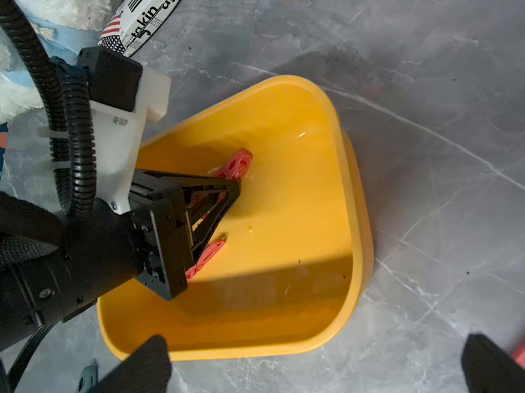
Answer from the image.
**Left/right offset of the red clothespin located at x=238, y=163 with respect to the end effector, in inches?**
Around 2.5 inches to the left.

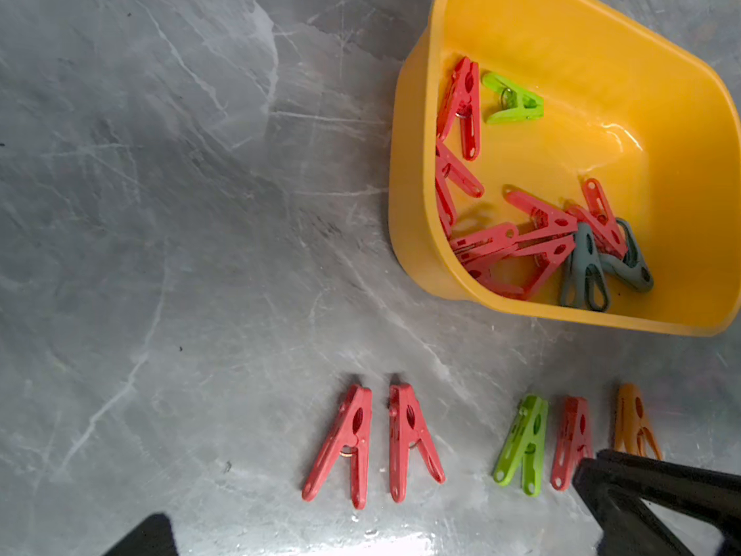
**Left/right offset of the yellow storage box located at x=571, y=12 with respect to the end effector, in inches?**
Around 3.8 inches to the right.

